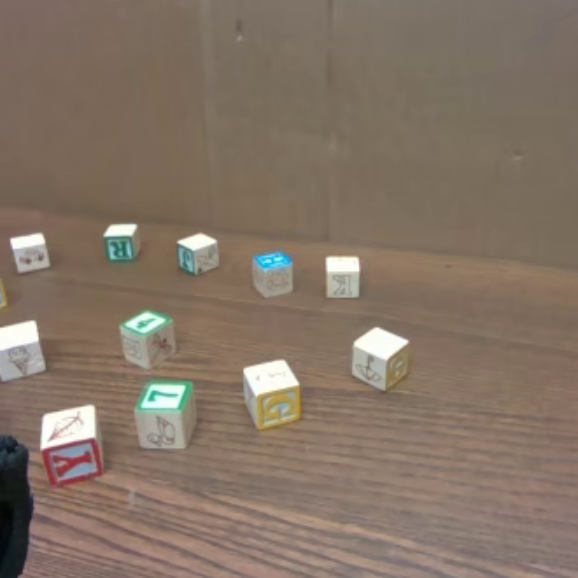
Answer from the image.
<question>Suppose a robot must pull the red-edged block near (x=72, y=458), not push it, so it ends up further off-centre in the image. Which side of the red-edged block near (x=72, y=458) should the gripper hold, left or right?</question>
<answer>left</answer>
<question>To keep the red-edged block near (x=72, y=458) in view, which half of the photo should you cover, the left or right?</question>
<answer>right</answer>
